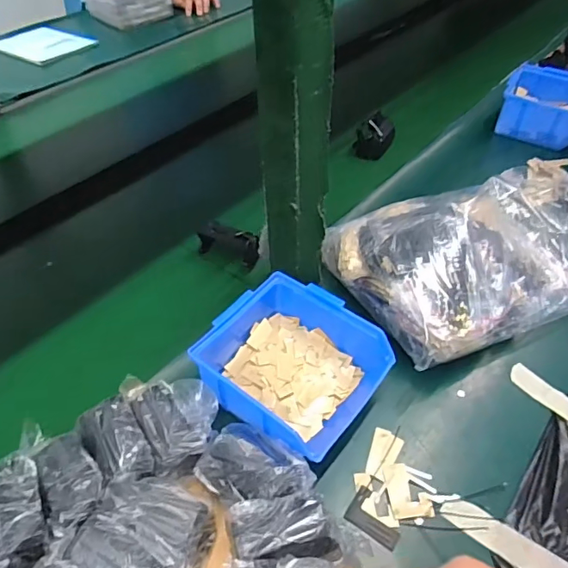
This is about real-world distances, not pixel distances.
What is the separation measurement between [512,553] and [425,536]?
2.48 inches

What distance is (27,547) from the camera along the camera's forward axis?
0.331 m

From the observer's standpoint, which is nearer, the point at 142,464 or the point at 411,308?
the point at 142,464

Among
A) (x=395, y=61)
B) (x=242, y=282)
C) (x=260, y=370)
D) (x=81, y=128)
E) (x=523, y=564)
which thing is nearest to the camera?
(x=523, y=564)

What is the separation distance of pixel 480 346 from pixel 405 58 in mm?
1037

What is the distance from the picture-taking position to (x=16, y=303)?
653 mm

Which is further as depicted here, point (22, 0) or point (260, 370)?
point (22, 0)

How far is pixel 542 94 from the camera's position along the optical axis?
0.799 meters

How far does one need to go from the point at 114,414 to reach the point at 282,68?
0.947ft

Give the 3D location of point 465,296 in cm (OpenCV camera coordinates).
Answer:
(16.6, 1.1, 46.0)

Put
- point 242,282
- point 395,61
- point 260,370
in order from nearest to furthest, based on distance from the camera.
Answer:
point 260,370
point 242,282
point 395,61

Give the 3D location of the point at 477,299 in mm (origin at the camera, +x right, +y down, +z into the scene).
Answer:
(179, 15, 465)

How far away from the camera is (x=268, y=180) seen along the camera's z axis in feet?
1.489

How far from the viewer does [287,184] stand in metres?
0.441

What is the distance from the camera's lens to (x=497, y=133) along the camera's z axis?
0.776 m

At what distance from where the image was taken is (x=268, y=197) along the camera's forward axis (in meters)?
0.470

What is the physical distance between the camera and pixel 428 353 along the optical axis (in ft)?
1.472

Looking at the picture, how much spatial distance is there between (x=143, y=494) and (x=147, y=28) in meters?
1.159

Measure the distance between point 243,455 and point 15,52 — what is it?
41.57 inches

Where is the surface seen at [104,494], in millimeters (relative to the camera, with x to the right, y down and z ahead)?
(-125, 146, 348)

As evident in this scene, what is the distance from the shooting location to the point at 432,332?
1.469 feet

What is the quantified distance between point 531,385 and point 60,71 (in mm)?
1049

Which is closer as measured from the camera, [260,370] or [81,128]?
[260,370]
